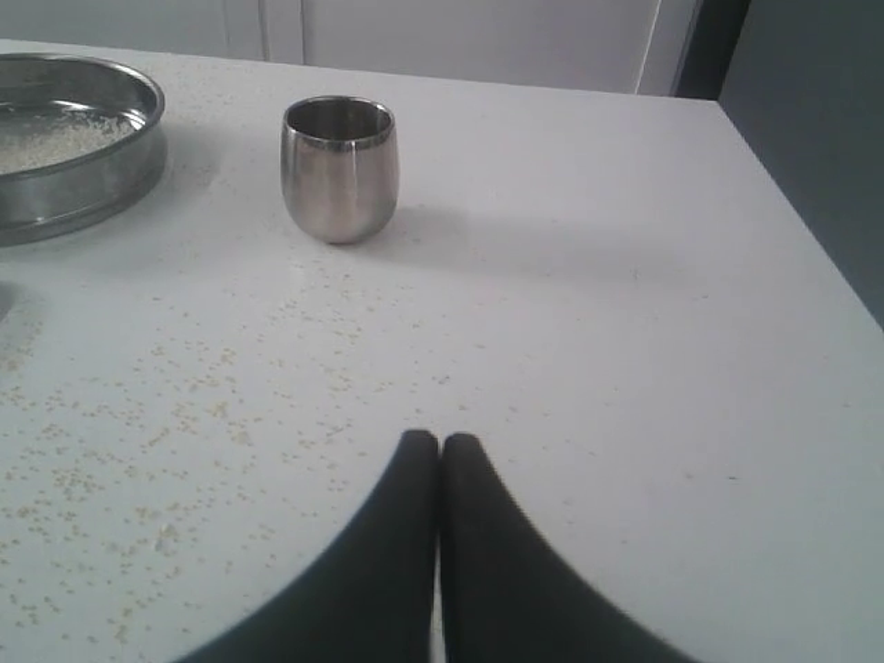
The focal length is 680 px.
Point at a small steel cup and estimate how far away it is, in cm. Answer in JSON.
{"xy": [339, 162], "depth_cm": 40.8}
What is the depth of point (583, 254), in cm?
46.5
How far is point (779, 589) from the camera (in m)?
0.279
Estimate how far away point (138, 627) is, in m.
0.252
